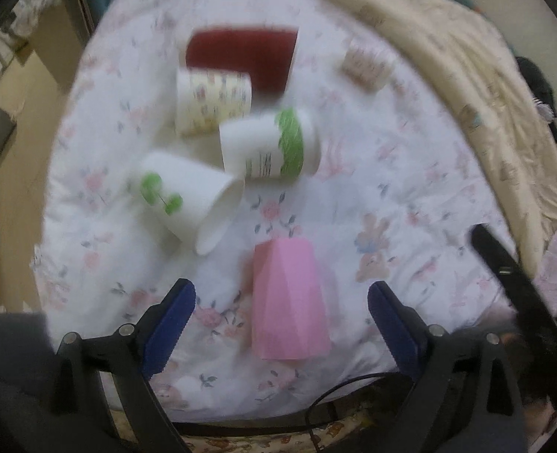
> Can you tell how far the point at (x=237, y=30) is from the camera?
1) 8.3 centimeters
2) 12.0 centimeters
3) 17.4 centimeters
3
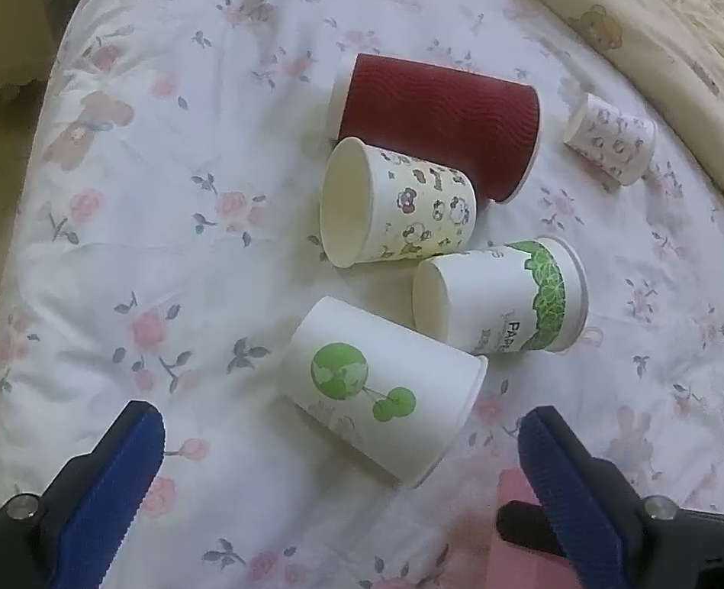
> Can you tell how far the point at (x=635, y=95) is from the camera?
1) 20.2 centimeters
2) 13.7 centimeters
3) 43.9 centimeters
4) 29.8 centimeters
3
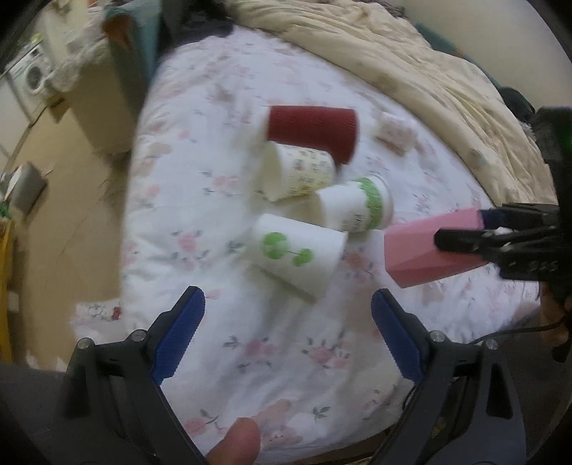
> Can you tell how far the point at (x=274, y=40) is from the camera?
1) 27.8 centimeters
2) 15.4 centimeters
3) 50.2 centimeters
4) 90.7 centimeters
3
